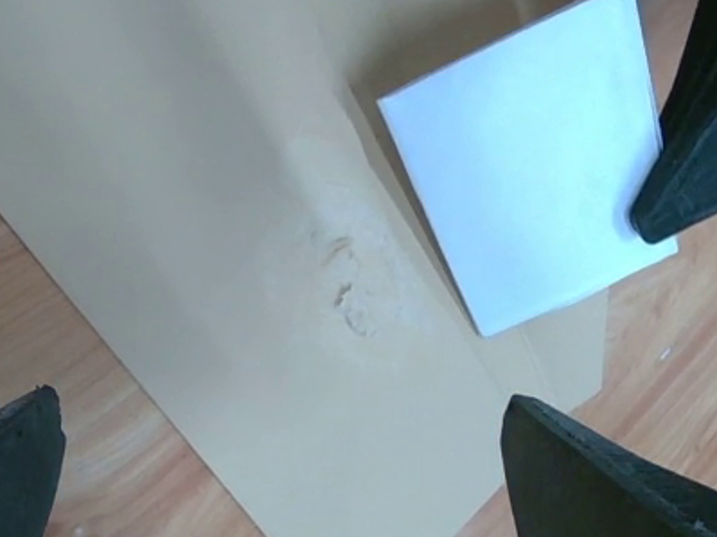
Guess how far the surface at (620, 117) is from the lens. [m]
0.21 m.

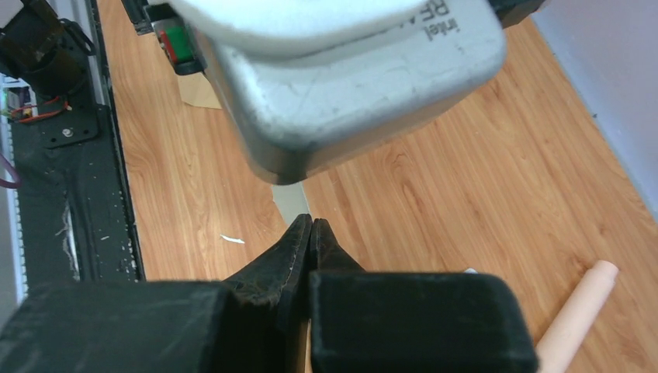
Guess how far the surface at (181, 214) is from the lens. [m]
0.43 m.

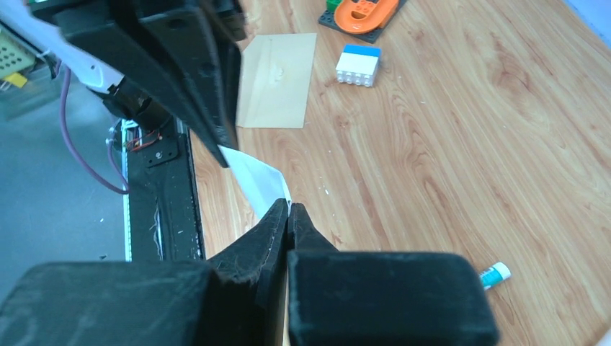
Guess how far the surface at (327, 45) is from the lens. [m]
0.60 m.

